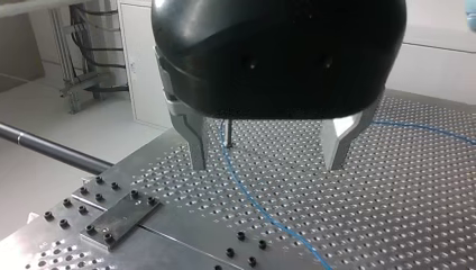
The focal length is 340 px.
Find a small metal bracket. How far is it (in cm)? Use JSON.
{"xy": [104, 233], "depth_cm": 42.9}
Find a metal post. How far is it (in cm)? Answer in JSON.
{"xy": [90, 164], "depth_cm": 61.2}
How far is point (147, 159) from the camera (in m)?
0.583
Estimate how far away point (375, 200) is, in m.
0.519
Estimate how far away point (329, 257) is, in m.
0.420
